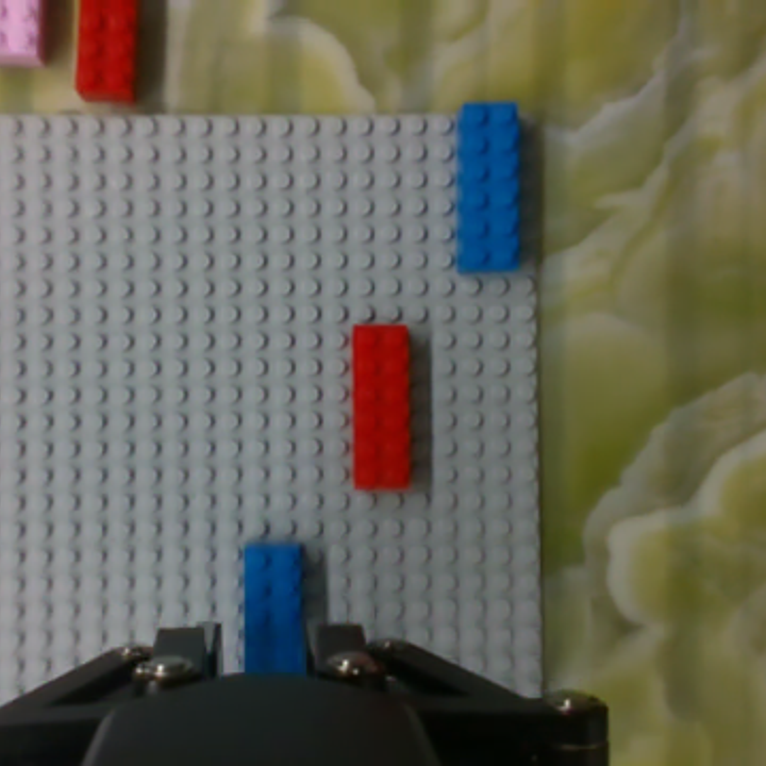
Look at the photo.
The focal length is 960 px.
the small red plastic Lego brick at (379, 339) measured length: 4.6cm.
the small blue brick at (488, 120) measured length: 4.8cm.
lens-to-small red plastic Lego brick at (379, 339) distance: 27.5cm.
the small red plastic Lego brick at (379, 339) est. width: 1.6cm.
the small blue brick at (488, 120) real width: 1.7cm.
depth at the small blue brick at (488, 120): 27.4cm.
